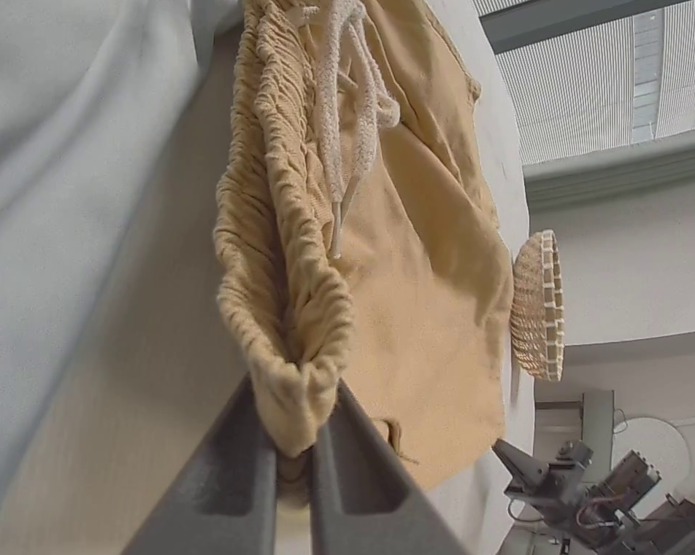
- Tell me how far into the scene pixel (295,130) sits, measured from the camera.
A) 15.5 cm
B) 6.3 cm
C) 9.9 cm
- C
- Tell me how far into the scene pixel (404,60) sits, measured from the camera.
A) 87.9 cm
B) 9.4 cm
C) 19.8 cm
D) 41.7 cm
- C
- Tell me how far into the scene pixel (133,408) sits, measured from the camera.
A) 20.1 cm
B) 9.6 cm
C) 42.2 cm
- B
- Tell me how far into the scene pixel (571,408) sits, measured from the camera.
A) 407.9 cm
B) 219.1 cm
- B
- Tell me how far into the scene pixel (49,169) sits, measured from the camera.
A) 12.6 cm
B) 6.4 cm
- B
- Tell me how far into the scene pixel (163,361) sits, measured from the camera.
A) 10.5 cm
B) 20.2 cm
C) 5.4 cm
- A
